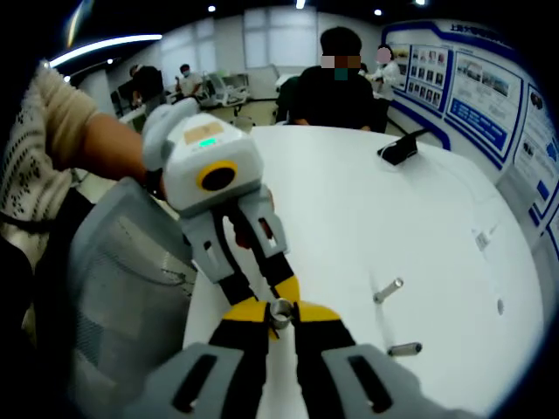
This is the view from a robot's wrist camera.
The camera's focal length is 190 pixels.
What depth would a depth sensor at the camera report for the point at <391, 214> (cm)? 31 centimeters
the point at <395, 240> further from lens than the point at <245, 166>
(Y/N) Y
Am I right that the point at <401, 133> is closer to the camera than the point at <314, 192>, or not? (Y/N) N
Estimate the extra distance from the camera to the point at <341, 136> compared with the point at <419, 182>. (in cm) 16 centimeters
